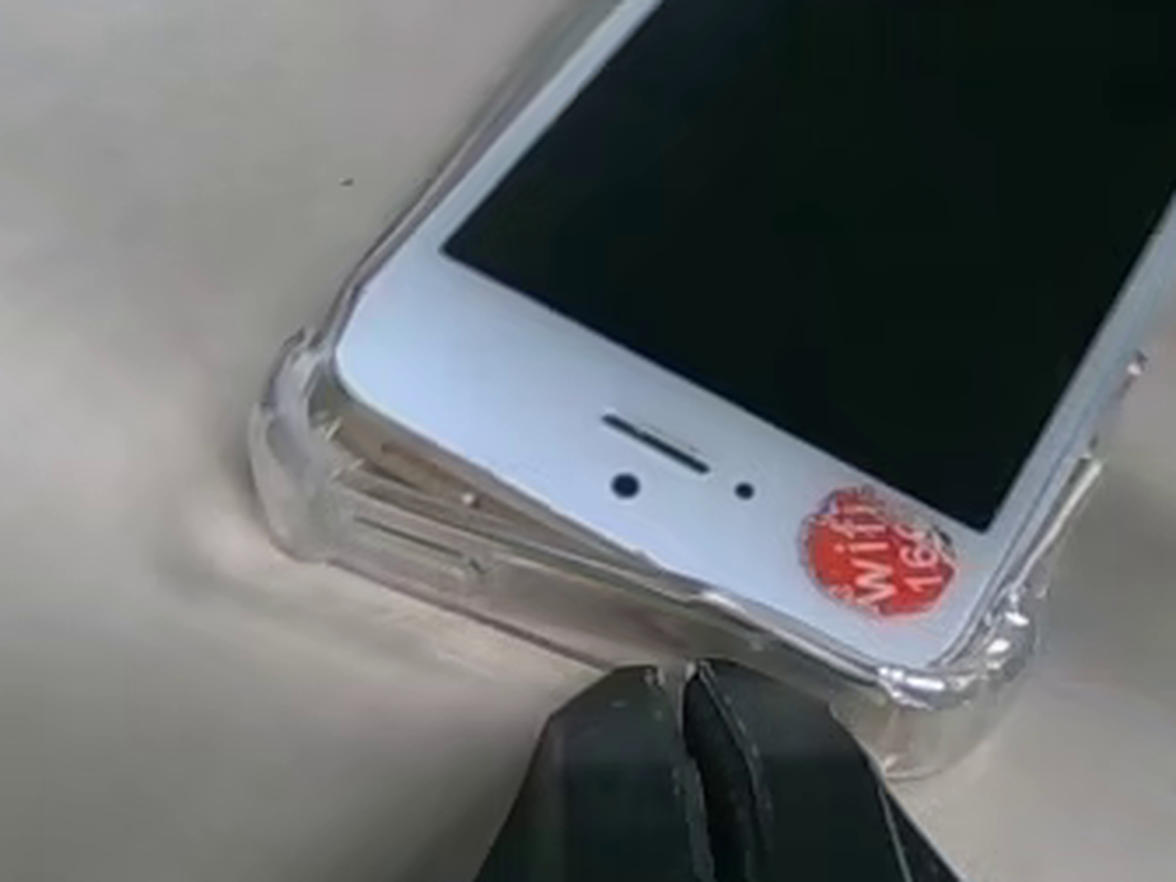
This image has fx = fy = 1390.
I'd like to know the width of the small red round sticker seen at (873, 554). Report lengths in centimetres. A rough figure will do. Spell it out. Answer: one centimetre
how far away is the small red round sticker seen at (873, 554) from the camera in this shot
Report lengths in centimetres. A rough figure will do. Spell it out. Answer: ten centimetres
